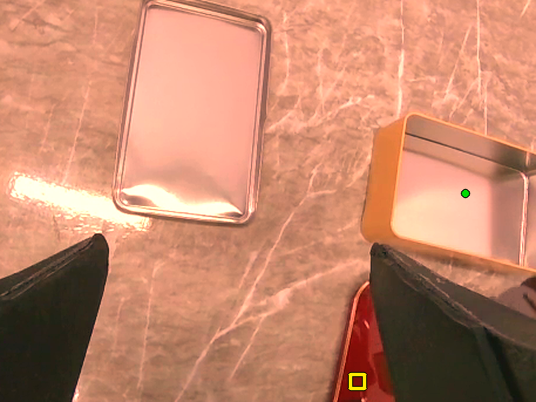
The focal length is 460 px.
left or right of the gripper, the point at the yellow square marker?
Right
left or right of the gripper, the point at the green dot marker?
Right
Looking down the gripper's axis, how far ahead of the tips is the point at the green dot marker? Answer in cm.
22.3 cm
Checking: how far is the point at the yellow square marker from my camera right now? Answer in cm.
40.5 cm
